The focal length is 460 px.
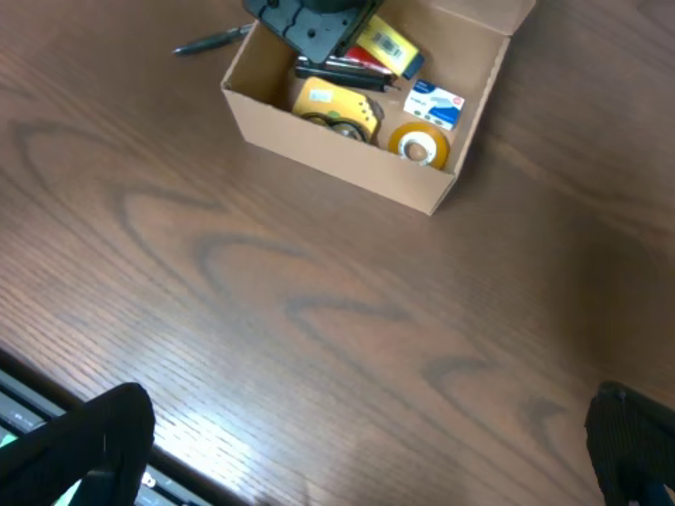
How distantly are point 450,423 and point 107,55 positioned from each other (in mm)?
477

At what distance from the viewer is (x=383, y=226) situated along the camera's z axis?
0.425m

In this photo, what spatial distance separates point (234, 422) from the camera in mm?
388

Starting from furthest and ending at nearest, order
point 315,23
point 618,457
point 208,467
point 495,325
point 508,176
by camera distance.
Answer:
point 508,176 > point 495,325 > point 208,467 > point 315,23 > point 618,457

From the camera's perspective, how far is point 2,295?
0.411 m

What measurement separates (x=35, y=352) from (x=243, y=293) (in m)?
0.181

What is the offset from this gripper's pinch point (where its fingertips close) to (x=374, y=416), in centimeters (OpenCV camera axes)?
(2.7, 10.6, 29.4)

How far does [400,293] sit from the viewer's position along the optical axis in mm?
412

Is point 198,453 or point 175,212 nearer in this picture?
point 198,453

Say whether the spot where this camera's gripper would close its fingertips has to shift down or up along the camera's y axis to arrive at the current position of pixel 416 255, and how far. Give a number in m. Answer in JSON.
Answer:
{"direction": "up", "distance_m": 0.033}

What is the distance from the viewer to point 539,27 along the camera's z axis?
1.557 feet

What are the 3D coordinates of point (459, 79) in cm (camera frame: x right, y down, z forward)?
(11.6, -16.4, 42.4)

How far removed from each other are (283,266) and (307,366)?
9.1cm

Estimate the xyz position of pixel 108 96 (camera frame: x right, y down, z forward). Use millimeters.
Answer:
(-220, -152, 450)

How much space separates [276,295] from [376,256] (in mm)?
97

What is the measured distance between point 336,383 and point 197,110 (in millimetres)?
289

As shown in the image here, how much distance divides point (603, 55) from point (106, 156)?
0.516 m

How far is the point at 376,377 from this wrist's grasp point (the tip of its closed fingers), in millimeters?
312

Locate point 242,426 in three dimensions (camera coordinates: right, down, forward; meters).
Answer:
(-0.079, 0.146, 0.387)

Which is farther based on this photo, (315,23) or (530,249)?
(530,249)

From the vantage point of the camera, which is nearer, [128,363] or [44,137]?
[128,363]

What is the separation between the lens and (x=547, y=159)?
1.449ft

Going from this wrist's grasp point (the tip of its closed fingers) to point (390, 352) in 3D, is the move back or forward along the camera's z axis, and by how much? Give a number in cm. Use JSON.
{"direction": "forward", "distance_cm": 30.6}

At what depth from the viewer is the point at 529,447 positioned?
38.4 centimetres

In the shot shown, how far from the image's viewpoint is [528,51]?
46.8 cm

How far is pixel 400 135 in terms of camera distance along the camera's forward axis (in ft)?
1.376

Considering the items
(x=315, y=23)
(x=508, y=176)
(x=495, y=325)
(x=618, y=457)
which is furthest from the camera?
(x=508, y=176)
